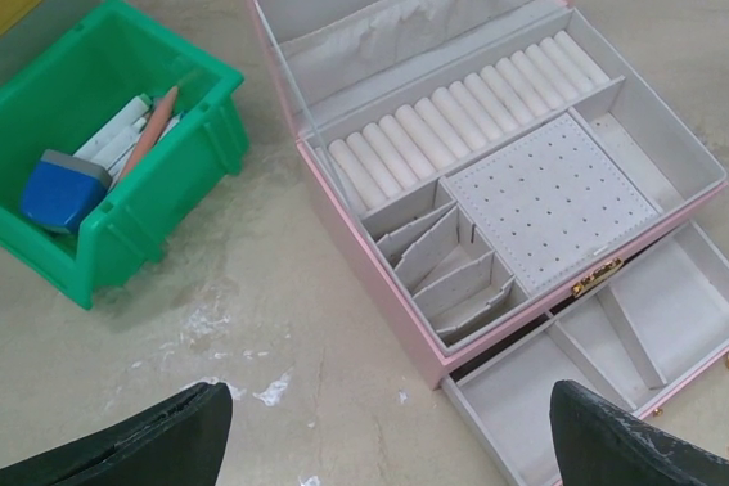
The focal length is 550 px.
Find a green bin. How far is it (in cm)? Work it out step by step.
Pixel: (118, 58)
Edges: (6, 247), (191, 44)
Span in the image = √((191 - 6)² + (247 - 44)²) = 275 px
True span ≈ 18.3 cm
Depth = focal length × true span / span in the image = 550 × 18.3 / 275 = 36.6 cm
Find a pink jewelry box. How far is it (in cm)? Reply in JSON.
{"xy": [512, 170], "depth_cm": 35.8}
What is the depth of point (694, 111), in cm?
47.5
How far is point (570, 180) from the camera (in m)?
0.357
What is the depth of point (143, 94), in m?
0.431
